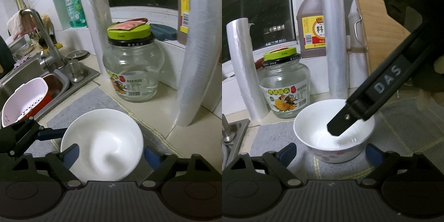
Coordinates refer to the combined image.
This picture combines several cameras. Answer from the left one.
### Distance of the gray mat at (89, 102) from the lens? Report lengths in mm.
Approx. 282 millimetres.

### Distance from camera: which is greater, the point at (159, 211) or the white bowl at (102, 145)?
The white bowl at (102, 145).

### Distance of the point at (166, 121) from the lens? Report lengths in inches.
Approx. 8.7 inches.

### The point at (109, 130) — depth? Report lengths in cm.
Approx. 18.8 centimetres.

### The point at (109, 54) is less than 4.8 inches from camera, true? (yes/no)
No.

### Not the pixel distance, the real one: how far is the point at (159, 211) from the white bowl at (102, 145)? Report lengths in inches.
Approx. 5.8 inches.

